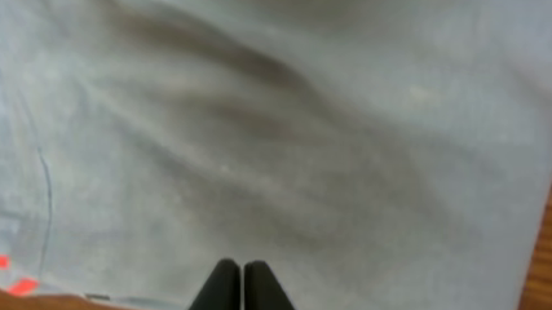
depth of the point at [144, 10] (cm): 16.0
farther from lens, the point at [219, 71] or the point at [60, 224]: point at [60, 224]
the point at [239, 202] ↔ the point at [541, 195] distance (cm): 13.0
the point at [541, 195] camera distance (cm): 19.0
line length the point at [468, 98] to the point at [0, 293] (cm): 26.6
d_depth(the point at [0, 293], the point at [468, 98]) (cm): 6.1
